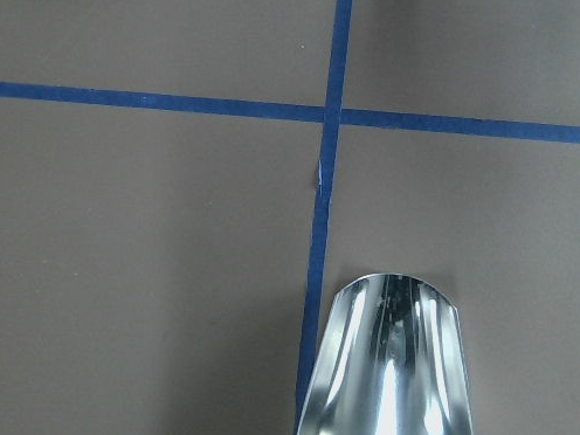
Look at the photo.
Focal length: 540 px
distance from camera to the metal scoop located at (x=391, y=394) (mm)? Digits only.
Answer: 315
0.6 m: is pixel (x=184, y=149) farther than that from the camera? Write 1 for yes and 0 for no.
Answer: 0
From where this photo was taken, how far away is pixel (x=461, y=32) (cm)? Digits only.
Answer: 32.5
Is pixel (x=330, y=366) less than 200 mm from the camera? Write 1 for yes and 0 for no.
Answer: 0
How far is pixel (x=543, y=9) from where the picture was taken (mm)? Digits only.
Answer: 317
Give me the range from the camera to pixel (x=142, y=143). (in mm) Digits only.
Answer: 359
